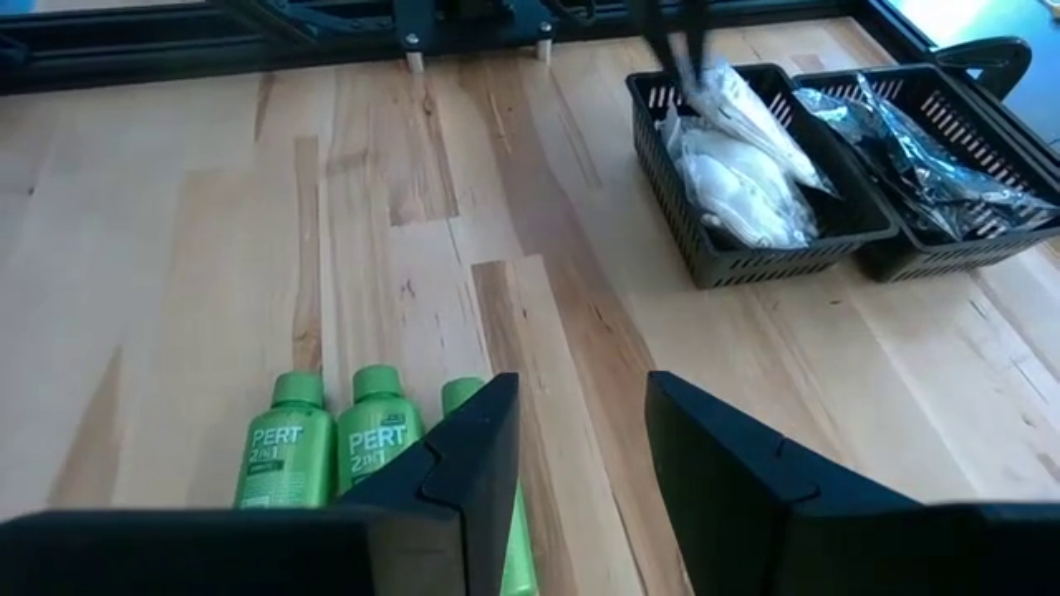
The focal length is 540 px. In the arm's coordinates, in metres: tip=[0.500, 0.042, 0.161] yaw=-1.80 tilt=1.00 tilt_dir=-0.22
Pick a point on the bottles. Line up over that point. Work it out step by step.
Bottles: pixel (343, 439)
Where the gripper would land: (568, 555)
Offset right in the picture ≈ -0.100 m
Offset up in the picture ≈ 0.041 m
Picture right, in the arm's axes = (cos(yaw), sin(yaw)) = (cos(-1.80), sin(-1.80)) = (-0.227, -0.974)
Picture up, in the arm's axes = (-sin(yaw), cos(yaw)) = (0.974, -0.227)
Move = offset right × picture right + offset up × picture up = -0.100 × (-0.227, -0.974) + 0.041 × (0.974, -0.227) = (0.063, 0.088) m
Goal = tip + move = (0.500, 0.042) + (0.063, 0.088) = (0.563, 0.130) m
Distance to move = √(0.063² + 0.088²) = 0.108 m
Lined up already (within 0.02 m)? 0.108 ≥ 0.02, so no
